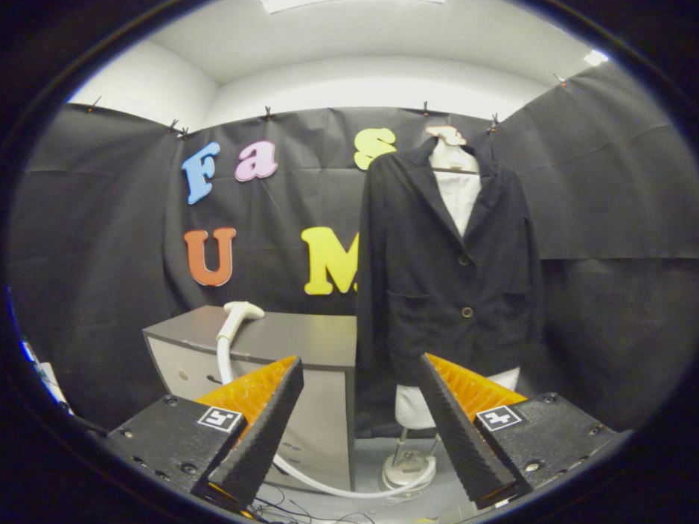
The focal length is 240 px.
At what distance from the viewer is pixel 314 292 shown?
40.17 inches

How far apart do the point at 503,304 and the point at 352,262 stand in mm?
648

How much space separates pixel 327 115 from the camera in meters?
0.98

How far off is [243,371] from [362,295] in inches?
12.86

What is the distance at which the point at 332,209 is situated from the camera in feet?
3.29

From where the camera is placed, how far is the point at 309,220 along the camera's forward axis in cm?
100.7

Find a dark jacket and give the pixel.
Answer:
[451, 268]

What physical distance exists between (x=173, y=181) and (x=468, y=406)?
155.5cm

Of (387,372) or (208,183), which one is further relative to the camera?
(208,183)

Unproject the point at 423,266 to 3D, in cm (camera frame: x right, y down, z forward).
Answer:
(15.8, 1.0, 49.4)

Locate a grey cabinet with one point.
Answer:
(298, 339)

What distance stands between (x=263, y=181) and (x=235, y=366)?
0.92m

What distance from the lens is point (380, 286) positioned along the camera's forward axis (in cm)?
53.3

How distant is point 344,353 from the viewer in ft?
1.48

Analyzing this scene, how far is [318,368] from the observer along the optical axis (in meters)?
0.40

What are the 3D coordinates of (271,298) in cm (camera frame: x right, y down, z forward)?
(-35.4, 18.9, 103.1)

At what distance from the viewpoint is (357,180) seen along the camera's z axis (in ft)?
3.27

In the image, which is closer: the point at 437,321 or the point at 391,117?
the point at 437,321

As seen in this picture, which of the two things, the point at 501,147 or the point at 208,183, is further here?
the point at 208,183
